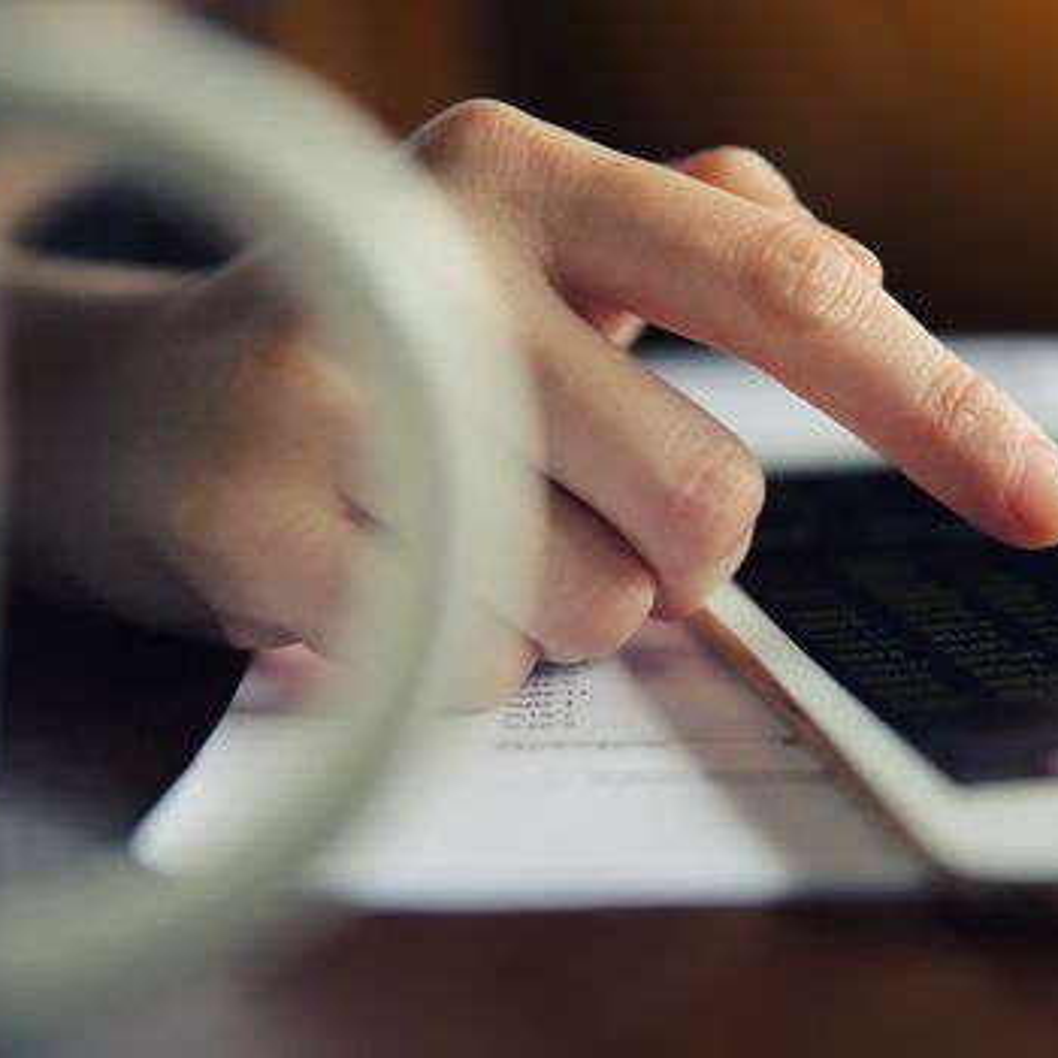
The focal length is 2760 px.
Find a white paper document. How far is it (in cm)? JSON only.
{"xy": [572, 796], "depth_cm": 37.4}
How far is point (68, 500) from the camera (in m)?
0.451
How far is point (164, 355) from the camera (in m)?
0.439
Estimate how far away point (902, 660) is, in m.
0.402
